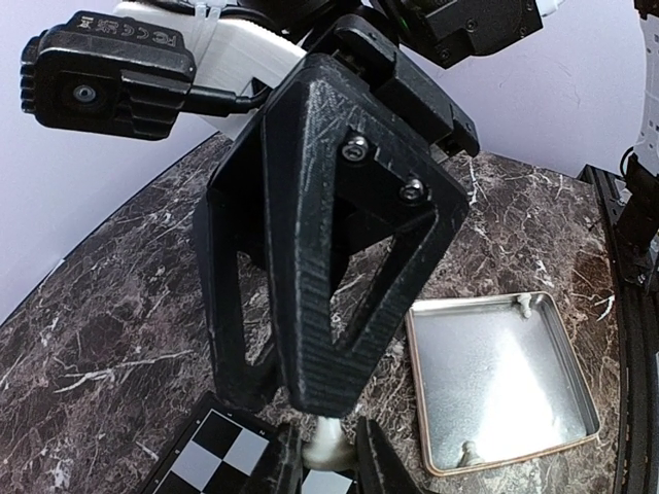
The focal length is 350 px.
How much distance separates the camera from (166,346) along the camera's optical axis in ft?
1.070

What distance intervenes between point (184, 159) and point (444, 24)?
55.5 cm

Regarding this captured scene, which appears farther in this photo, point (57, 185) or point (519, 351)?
point (57, 185)

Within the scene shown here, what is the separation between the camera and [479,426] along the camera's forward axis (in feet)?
0.825

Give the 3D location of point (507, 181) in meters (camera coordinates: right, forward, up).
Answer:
(0.294, 0.499, 0.105)

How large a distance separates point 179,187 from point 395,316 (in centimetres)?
51.4

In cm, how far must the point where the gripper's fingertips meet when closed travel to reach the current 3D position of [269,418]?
20.7

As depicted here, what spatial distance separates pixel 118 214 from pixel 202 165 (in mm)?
165

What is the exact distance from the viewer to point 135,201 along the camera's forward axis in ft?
1.672

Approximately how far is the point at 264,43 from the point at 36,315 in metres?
0.460

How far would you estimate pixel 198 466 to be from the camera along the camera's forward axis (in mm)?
227

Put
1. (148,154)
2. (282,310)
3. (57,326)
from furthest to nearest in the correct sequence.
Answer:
(148,154), (57,326), (282,310)

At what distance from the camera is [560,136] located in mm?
538

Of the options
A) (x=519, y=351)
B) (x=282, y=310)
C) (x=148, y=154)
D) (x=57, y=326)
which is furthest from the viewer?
(x=148, y=154)

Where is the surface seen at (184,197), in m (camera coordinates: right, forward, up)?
(-0.207, 0.508, 0.078)

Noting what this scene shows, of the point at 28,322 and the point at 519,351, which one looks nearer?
the point at 519,351

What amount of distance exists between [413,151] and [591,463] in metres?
0.326

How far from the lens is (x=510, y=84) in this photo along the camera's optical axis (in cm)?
52.7

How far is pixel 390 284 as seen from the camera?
0.088 metres

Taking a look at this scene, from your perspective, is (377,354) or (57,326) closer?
(377,354)

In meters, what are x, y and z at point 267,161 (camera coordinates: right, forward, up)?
(-0.013, 0.084, 0.021)

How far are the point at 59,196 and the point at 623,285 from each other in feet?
2.579

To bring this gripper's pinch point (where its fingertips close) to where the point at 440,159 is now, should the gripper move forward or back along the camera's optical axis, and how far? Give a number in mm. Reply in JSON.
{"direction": "forward", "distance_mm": 24}

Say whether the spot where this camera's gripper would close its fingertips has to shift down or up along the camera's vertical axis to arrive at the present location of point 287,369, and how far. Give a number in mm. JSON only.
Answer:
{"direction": "up", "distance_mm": 29}

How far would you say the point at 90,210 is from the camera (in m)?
0.475

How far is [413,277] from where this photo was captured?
0.298 ft

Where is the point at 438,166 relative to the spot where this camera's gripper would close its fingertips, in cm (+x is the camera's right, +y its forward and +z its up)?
(3.2, 0.6, 7.8)
